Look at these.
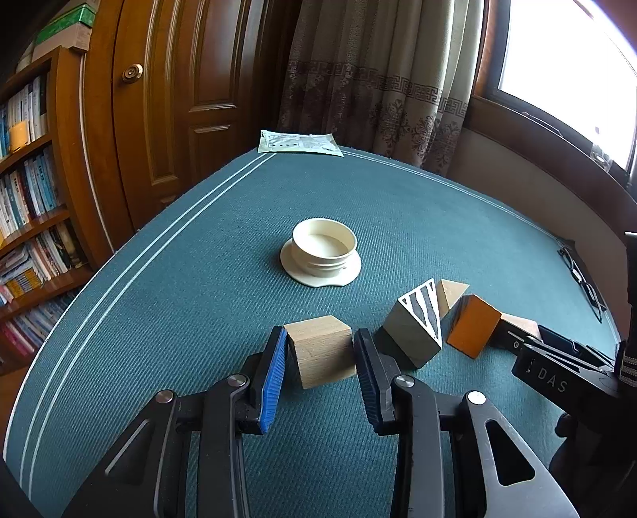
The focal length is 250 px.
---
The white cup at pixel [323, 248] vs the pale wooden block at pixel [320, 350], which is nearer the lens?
the pale wooden block
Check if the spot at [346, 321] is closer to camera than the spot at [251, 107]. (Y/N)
Y
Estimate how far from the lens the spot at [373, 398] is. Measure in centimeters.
about 7.3 centimetres
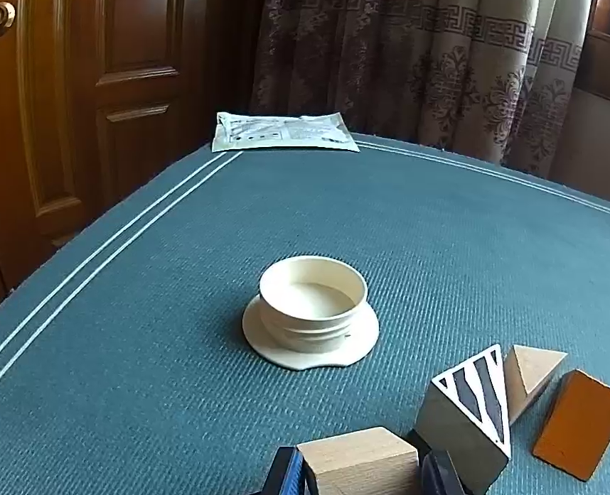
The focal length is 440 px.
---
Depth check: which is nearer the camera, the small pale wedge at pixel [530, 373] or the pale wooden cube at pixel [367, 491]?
the pale wooden cube
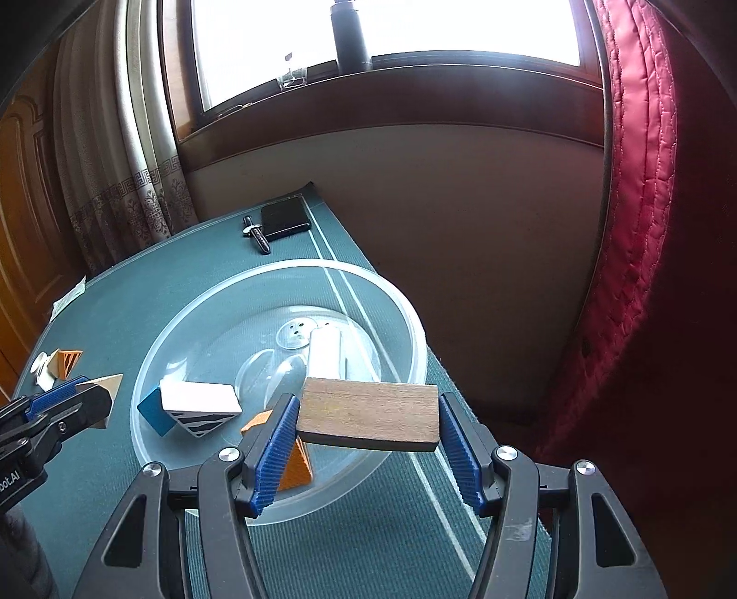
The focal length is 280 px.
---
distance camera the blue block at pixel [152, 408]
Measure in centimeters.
about 15.1 centimetres
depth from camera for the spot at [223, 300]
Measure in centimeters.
about 24.7 centimetres
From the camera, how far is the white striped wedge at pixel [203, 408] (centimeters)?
about 15.9 centimetres
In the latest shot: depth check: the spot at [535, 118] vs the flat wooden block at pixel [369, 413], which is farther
the spot at [535, 118]
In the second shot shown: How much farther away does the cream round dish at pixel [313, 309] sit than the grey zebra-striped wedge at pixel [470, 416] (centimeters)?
about 6.6 centimetres
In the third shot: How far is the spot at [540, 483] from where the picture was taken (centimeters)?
about 6.3 centimetres
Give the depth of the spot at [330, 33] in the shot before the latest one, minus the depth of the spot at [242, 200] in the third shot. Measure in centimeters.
10.9 centimetres
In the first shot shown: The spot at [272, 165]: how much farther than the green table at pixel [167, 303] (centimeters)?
about 17.9 centimetres
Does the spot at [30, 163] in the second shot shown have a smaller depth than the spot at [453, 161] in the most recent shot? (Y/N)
N
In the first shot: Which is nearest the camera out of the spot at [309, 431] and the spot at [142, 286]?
the spot at [309, 431]
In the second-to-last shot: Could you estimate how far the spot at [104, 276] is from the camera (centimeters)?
about 23.7 centimetres
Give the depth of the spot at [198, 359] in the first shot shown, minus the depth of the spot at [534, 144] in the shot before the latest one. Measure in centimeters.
-52.2 centimetres
